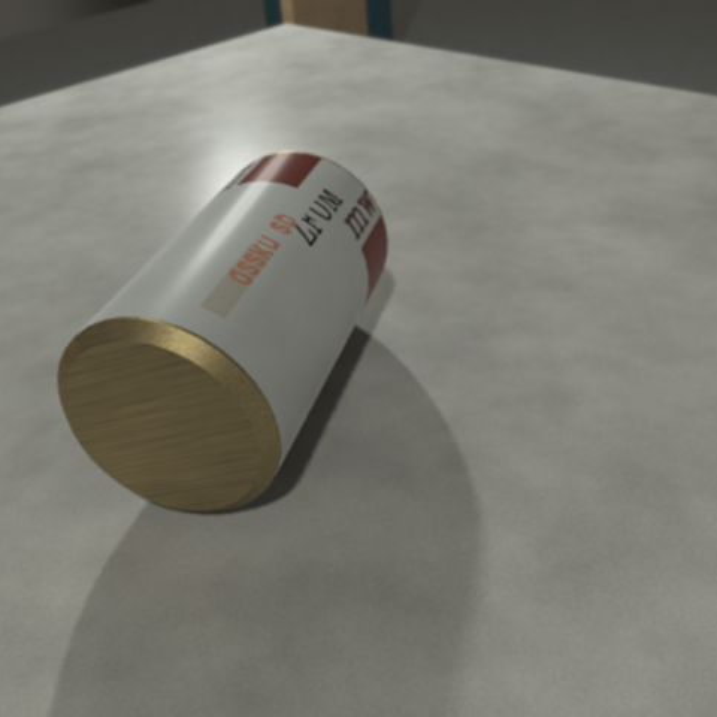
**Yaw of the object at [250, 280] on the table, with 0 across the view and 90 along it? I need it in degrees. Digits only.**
74

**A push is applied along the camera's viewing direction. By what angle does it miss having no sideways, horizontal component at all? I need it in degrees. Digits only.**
56

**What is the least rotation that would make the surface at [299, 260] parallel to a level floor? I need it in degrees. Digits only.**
45

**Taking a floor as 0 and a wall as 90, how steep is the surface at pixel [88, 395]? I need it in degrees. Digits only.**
90

